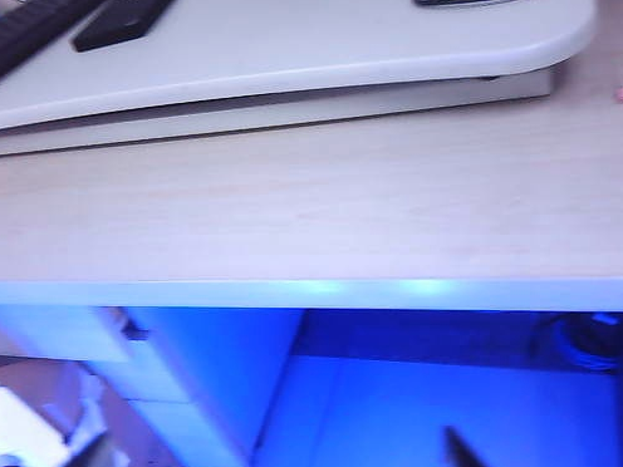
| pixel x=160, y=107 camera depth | 49 centimeters |
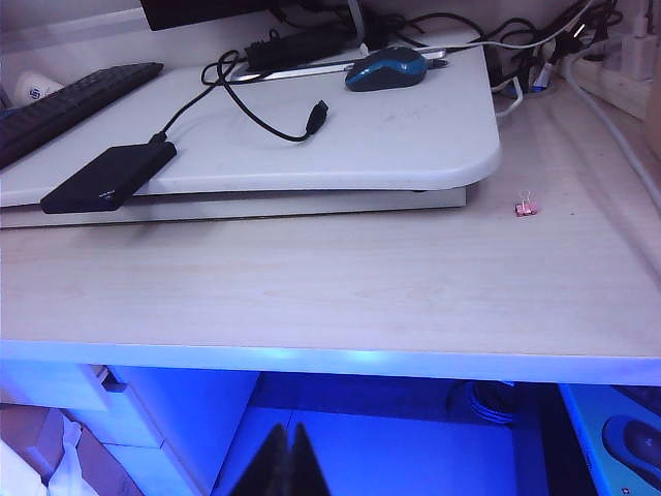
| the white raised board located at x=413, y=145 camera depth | 41 centimeters |
